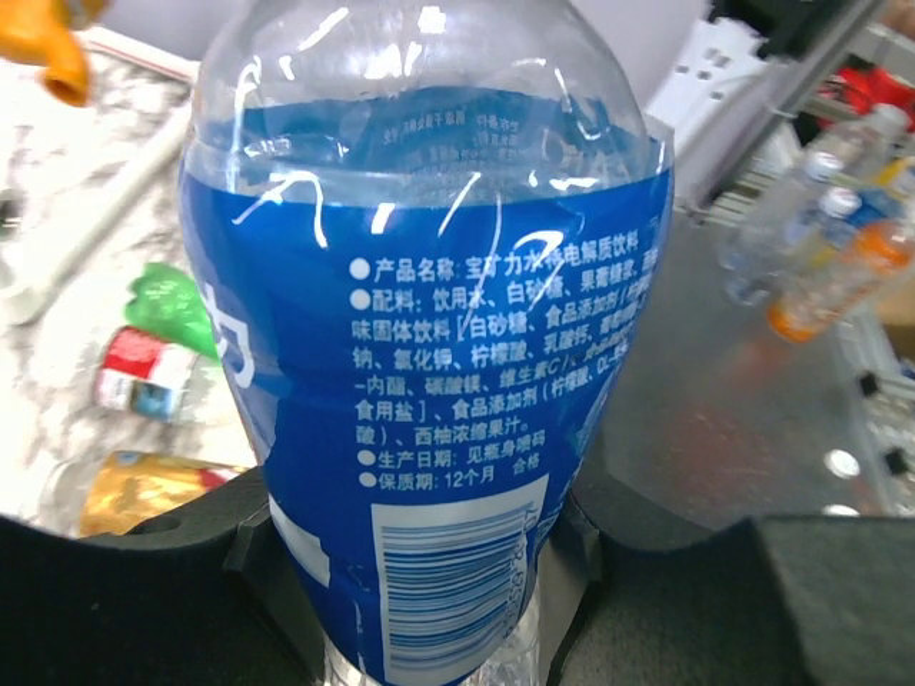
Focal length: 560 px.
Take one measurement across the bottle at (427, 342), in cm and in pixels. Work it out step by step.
Real size ≈ 5.0 cm
Edges: (216, 342), (629, 342)
Size in pixels = 629 − 216 = 413 px
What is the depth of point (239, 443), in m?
0.479
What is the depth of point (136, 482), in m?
0.385
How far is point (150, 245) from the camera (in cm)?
55.6
